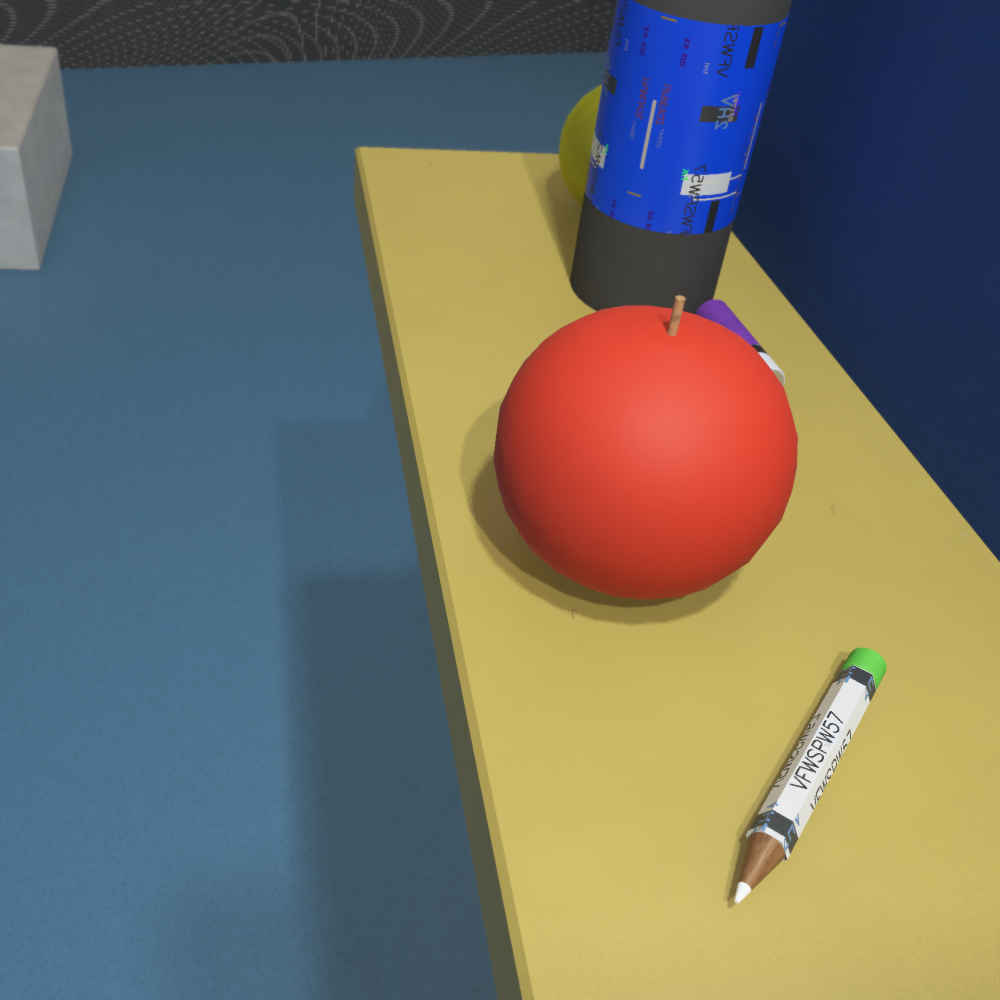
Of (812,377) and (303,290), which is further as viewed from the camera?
(303,290)

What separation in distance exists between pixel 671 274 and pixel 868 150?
8.3cm

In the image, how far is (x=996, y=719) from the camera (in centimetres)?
29.0

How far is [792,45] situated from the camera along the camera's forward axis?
0.446 m

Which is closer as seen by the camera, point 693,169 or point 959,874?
point 959,874

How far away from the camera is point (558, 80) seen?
325.4 cm

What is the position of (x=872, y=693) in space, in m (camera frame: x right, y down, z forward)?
(0.097, 0.051, 0.284)

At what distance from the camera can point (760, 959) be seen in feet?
0.753

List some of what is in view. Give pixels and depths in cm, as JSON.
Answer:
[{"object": "pencil", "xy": [809, 768], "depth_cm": 25.8}]

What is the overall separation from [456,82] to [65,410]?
6.038ft

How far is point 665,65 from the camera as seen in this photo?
0.370 metres

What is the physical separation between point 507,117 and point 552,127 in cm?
12.9

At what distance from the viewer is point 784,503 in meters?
0.284

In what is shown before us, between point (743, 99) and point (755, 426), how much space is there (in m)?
0.166

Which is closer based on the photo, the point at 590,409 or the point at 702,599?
the point at 590,409

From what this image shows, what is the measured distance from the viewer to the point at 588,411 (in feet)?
0.869

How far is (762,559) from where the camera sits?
329 mm

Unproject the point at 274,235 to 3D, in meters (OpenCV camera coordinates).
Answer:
(-0.477, -0.560, 2.297)
